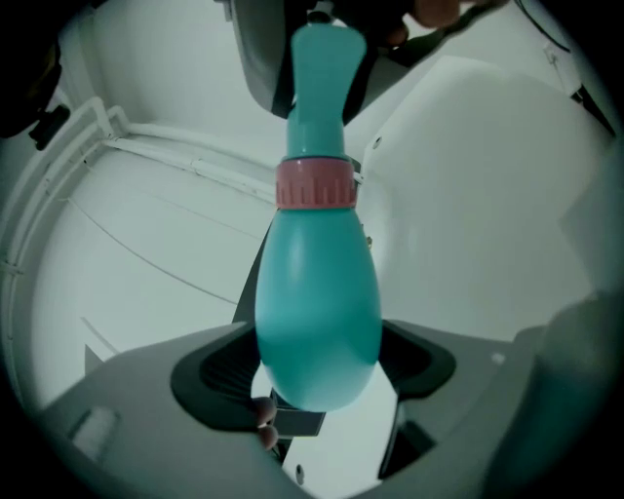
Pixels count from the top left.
Taking depth into account, what's the distance between the spot at (x=336, y=268) and the collar seen at (x=313, y=183)? (in centimeters) Reply in plain English. I get 3.9 cm.
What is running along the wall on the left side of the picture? White pipes
Tell me the distance from the camera to the collar seen at (x=313, y=183). (in centimeters) Reply in plain English. Estimated at 6.0 cm.
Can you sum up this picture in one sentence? A teal bottle with a pink ring around its neck is held in a gripper, seen through a round wide-angle lens in a mostly white room.
How far from the camera would you say the spot at (x=325, y=201) is? (in centimeters) Reply in plain English. Its depth is about 6.3 cm.
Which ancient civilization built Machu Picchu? The Inca
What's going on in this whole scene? A gripper with dark pads holds a smooth teal bottle with a pinkish ring around its neck. Behind it are pale walls with white pipes on the left and a large, smooth white surface on the right. The view is curved by a wide-angle lens and fades to black at the corners.
